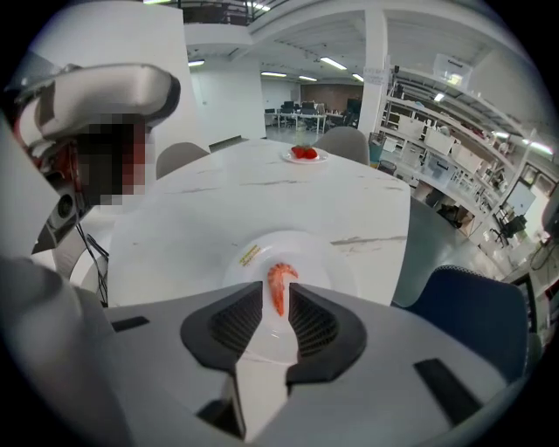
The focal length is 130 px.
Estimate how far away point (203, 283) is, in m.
0.145
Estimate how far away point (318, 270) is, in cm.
15.4
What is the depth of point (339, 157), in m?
0.394
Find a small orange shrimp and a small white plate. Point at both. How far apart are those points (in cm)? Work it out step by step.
Small orange shrimp: at (278, 284), depth ≈ 14.6 cm
Small white plate: at (325, 261), depth ≈ 15.7 cm
Gap across the image ≈ 6.4 cm
Depth gap = 15.7 − 14.6 = 1.1 cm
Total distance = √(gap across the image² + depth gap²) = √(6.4² + 1.1²) = 6.5 cm
